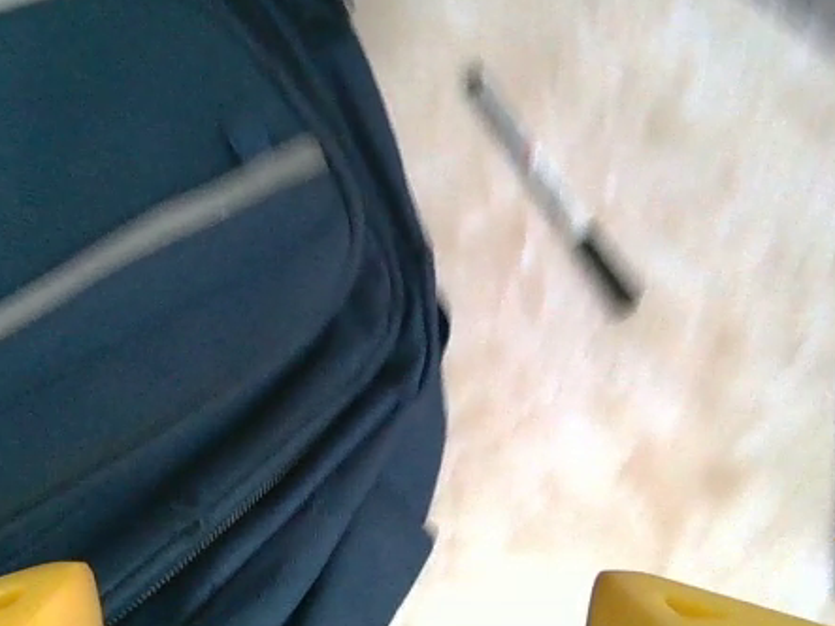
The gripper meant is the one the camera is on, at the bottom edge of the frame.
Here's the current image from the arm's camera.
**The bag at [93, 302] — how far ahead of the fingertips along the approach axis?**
Counting only the direction the gripper points, the bag at [93, 302] is ahead of the jaw tips by 12.8 centimetres.

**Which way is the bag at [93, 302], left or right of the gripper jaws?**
The bag at [93, 302] is positioned to the gripper's left.

